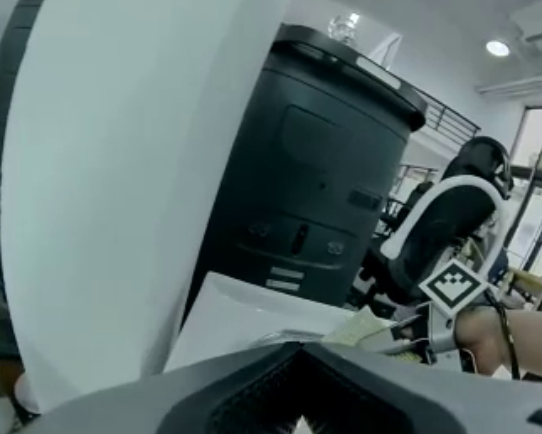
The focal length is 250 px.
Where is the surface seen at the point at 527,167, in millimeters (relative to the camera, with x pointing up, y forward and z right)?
(1150, 3937, 5622)

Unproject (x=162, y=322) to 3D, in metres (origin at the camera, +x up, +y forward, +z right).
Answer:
(-0.151, 0.344, -0.160)

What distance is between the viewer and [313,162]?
0.62 metres

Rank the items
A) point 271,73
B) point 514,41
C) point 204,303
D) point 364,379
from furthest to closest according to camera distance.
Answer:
point 514,41 → point 271,73 → point 204,303 → point 364,379

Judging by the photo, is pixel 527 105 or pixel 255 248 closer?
pixel 255 248

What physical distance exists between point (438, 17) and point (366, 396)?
6464 mm

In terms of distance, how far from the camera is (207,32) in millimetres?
177

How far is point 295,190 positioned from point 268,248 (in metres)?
0.17

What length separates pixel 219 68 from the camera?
0.738 ft

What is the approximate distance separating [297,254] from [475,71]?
22.272 ft

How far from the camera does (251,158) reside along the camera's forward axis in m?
0.60

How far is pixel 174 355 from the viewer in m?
0.27

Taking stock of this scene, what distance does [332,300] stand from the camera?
0.80 metres

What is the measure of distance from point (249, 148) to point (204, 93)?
0.38 metres

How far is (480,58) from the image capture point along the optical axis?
400.6cm

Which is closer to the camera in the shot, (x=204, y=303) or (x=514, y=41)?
(x=204, y=303)

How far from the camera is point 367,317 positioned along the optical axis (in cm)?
35.2

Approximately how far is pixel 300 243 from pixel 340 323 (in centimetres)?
27.5

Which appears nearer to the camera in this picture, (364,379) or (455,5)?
(364,379)

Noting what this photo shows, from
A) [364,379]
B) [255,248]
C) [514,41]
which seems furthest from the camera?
[514,41]

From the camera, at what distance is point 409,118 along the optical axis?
2.107 ft

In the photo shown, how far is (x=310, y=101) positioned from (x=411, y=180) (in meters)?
5.85

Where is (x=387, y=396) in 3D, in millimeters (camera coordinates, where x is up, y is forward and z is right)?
(-53, 60, 33)
